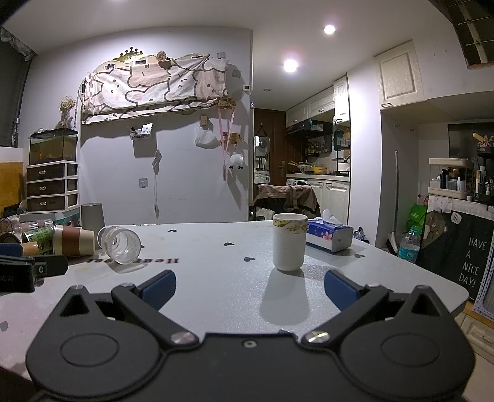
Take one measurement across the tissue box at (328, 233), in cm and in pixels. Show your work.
Physical size ≈ 6.4 cm
Endpoints: (324, 250), (332, 223)
Size in the image = √((332 − 324)² + (250 − 223)²) = 28 px
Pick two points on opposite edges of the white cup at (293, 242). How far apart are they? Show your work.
Physical size ≈ 6.0 cm
Endpoints: (273, 242), (305, 242)
Size in the image = 305 − 273 = 32 px
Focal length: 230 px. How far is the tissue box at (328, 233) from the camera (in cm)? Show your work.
Distance = focal length × physical size ÷ size in the image = 230 × 6.4 ÷ 28 = 52.6 cm
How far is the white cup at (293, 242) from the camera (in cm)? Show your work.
Distance = focal length × physical size ÷ size in the image = 230 × 6.0 ÷ 32 = 43.1 cm
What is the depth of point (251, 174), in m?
1.471
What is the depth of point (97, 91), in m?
1.063
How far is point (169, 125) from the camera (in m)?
1.260
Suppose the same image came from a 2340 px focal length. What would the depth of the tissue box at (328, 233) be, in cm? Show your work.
Distance = focal length × physical size ÷ size in the image = 2340 × 6.4 ÷ 28 = 534.9 cm
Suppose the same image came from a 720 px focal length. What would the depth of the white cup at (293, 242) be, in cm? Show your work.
Distance = focal length × physical size ÷ size in the image = 720 × 6.0 ÷ 32 = 135.0 cm
